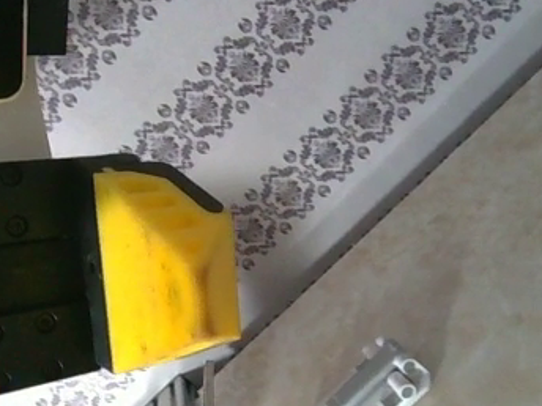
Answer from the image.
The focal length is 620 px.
From the camera, how far is the point at 293,252? Answer: 28.5in
Estimate how far the point at 445,95 lies from the point at 59,288 in the physical scene. Answer: 23.7in
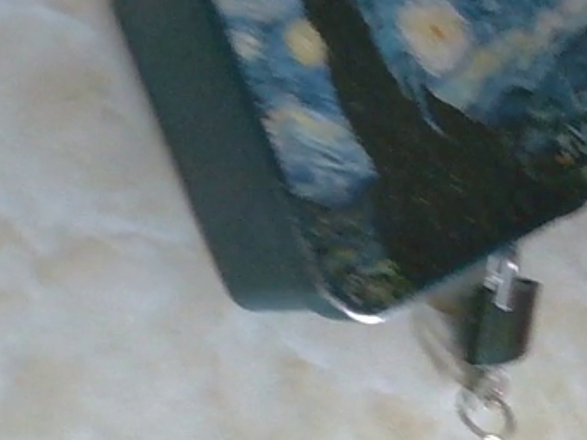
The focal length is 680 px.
From the camera, how far is the point at 64,196? Answer: 8.2in
Estimate how far the point at 546,254 lies from the point at 315,103 in the physical scene. Answer: 6.4in
